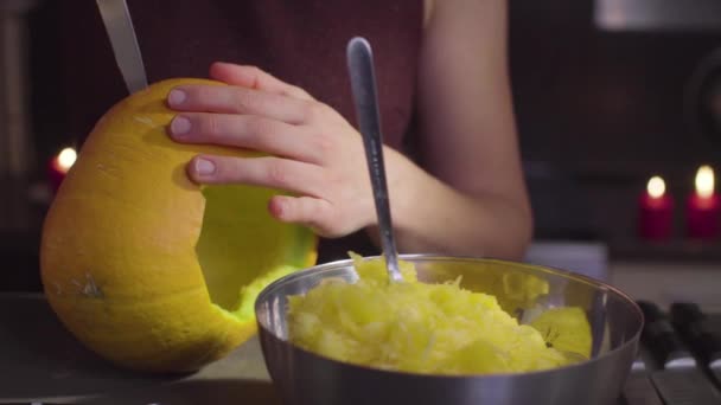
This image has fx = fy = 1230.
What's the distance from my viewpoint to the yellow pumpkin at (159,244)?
approx. 79.5 centimeters

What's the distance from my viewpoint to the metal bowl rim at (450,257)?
approx. 83.9 centimeters

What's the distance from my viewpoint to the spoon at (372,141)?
approx. 78.0 centimeters

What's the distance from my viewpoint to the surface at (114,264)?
approx. 79.6 centimeters

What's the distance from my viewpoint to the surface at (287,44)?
approx. 120.9 centimeters

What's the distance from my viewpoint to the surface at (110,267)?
approx. 79.7 centimeters

